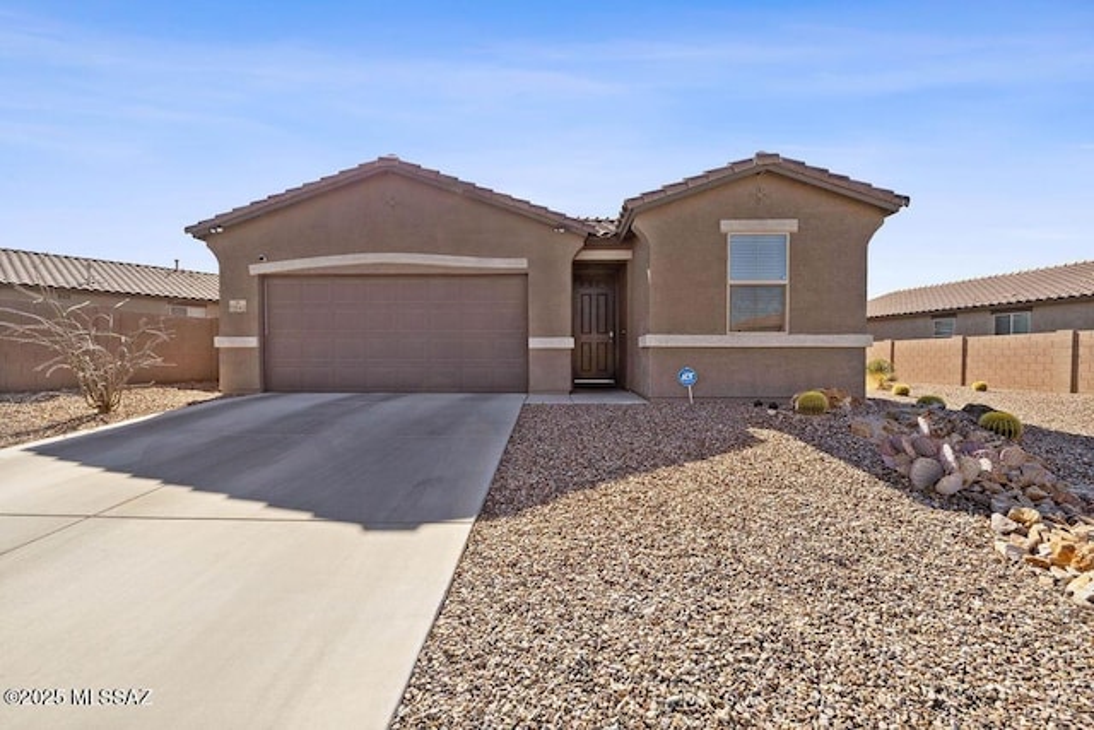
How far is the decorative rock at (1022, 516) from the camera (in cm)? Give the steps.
Opposite edges: (1007, 516), (1041, 516)
Actual size ≈ 27.0 cm
Size in the image = 1041 − 1007 = 34 px
Focal length ≈ 580 px
Distance = focal length × actual size / size in the image = 580 × 27.0 / 34 = 460.6 cm
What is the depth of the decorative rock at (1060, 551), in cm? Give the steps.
Opposite edges: (1062, 536), (1062, 567)
Actual size ≈ 20.8 cm
Size in the image = 567 − 536 = 31 px
Distance = focal length × actual size / size in the image = 580 × 20.8 / 31 = 389.2 cm
